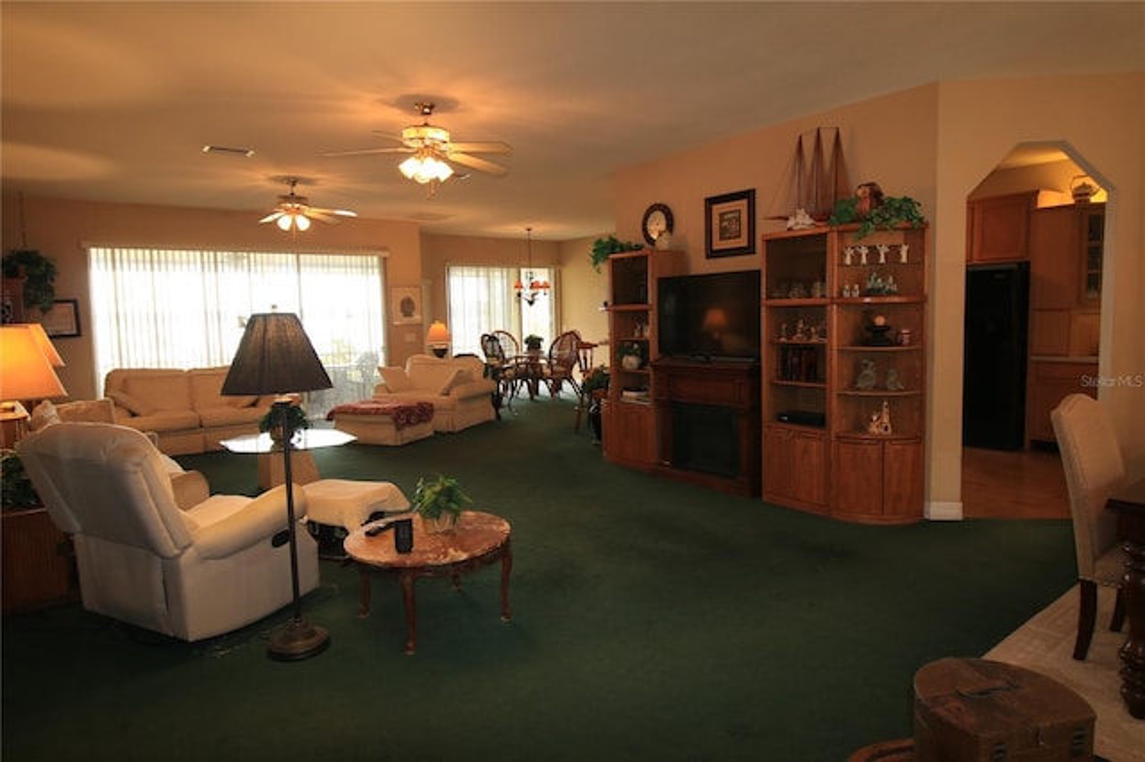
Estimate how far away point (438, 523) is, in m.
3.29
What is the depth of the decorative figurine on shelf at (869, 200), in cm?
445.3
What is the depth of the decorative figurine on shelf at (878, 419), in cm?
465.6
